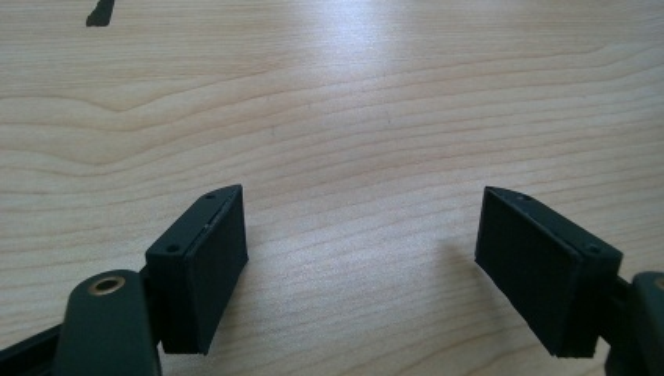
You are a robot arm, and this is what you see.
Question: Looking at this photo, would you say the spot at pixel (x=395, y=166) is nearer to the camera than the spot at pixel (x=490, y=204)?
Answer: no

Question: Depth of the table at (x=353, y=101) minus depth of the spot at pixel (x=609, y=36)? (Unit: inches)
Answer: My estimate is -1.1 inches.

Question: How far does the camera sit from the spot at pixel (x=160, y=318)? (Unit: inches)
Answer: Roughly 2.6 inches.

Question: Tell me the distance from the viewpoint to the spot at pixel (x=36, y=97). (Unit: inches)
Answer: Somewhere near 5.5 inches.

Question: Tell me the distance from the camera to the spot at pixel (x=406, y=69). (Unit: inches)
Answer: Roughly 6.2 inches.

